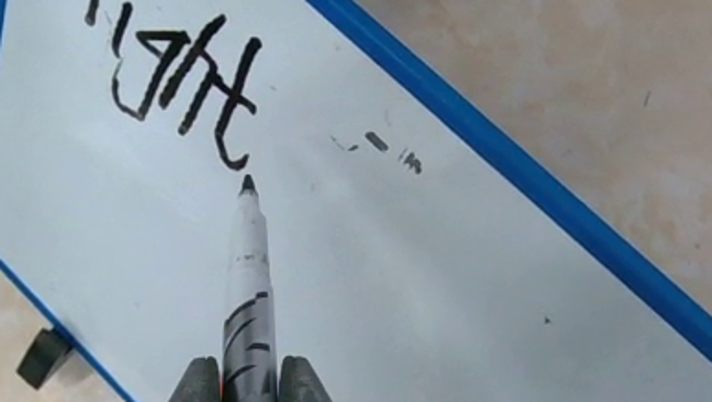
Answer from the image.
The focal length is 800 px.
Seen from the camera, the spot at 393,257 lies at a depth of 198 mm.
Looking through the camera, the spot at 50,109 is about 259 mm away.
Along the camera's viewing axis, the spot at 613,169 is 357 mm out.
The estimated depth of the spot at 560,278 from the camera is 172 mm.
